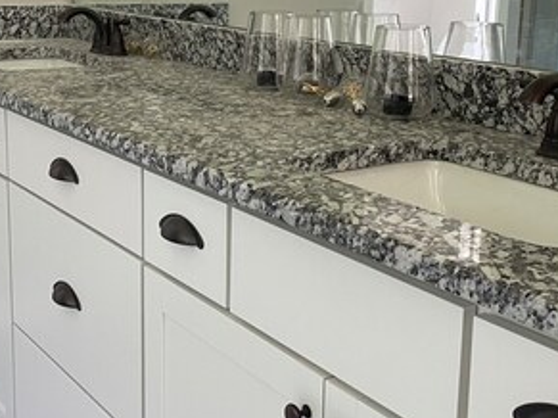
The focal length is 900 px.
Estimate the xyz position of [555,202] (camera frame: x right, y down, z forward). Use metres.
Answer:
(0.37, -0.01, 1.23)

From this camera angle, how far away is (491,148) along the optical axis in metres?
1.34

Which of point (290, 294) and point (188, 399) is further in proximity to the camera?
point (188, 399)

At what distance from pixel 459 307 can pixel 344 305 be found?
0.17 m

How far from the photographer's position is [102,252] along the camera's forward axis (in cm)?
151

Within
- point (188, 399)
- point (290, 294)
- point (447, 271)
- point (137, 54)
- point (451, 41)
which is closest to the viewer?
point (447, 271)

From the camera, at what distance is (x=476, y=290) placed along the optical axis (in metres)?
0.81

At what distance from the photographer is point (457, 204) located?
4.34ft

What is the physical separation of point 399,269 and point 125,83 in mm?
1199

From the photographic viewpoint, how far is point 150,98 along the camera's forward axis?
173 cm

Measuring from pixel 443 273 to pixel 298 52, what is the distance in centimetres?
106

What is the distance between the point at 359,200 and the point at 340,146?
0.29 meters

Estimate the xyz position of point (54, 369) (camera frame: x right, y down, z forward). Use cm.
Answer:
(-43, 31, 176)

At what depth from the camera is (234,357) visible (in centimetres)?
120

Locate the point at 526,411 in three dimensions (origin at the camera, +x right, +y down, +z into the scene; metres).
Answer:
(0.21, 0.17, 0.79)

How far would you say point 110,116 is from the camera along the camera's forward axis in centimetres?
152

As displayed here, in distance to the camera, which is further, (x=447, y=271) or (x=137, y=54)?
(x=137, y=54)

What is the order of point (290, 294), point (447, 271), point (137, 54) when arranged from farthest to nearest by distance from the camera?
point (137, 54) → point (290, 294) → point (447, 271)

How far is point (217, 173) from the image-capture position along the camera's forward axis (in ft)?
3.77

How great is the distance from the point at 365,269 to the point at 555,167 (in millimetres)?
420

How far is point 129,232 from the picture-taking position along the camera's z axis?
142 centimetres

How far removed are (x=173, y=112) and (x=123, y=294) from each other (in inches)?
13.1

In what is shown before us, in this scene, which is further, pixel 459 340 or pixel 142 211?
pixel 142 211
